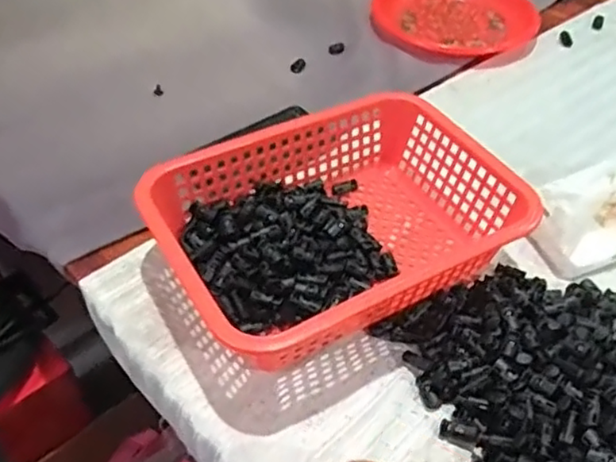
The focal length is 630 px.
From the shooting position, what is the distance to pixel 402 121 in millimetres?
627

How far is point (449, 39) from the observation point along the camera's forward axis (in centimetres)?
84.5

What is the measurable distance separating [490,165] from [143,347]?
33.7 centimetres

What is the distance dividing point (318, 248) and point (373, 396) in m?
0.140

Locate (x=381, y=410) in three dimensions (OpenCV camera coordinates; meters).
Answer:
(0.056, 0.138, 0.473)

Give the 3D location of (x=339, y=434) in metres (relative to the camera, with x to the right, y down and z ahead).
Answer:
(0.023, 0.152, 0.461)

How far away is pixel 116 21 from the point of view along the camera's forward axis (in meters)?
0.824

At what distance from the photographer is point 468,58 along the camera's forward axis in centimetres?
82.3

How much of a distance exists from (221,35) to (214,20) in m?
0.036

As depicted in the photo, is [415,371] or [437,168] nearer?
[415,371]

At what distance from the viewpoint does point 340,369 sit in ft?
1.631

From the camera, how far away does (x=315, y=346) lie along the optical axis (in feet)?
1.605

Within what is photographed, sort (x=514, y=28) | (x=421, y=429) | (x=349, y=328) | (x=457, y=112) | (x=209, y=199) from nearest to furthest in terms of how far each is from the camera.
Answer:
(x=421, y=429)
(x=349, y=328)
(x=209, y=199)
(x=457, y=112)
(x=514, y=28)

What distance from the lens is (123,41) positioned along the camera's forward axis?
2.608 ft

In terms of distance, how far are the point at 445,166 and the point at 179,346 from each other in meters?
0.298

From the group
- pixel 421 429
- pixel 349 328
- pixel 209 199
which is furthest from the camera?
pixel 209 199

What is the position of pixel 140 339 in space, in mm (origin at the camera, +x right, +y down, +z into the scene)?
(-137, 89, 515)

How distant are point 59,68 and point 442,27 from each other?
486 millimetres

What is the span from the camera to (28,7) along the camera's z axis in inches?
32.31

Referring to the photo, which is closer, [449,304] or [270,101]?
[449,304]

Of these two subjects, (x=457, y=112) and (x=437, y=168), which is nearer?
(x=437, y=168)

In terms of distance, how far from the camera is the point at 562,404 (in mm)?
443

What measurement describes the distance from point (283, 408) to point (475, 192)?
262 mm
